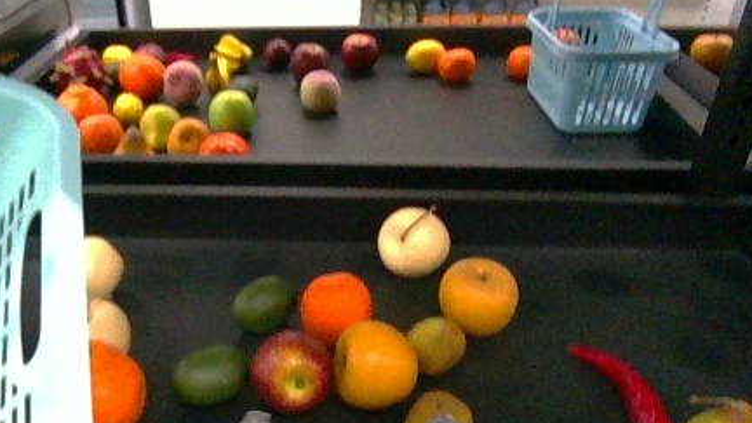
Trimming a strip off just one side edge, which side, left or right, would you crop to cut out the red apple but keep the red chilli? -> left
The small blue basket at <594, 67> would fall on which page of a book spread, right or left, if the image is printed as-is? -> right
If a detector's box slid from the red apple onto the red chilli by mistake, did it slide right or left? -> right
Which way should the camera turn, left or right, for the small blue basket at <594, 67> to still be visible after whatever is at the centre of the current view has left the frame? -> right
